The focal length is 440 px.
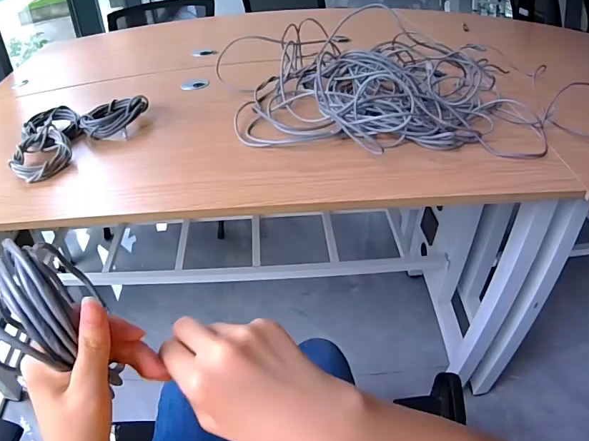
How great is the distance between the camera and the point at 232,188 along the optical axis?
644 mm

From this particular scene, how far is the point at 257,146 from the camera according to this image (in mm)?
737

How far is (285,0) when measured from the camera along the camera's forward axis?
7.163ft

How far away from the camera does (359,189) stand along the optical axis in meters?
0.648

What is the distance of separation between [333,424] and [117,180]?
0.578 m

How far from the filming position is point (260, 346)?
230 millimetres

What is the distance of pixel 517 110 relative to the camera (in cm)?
88.5

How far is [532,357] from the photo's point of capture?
1.104 metres

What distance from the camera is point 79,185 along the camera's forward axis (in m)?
0.666

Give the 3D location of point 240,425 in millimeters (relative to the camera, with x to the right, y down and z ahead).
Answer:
(-24, 108, 214)

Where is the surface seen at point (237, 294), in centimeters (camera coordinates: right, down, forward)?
(-18.8, 24.7, 146.3)

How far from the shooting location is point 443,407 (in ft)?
1.756

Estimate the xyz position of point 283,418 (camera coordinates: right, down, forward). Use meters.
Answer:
(-0.001, 0.103, 0.216)
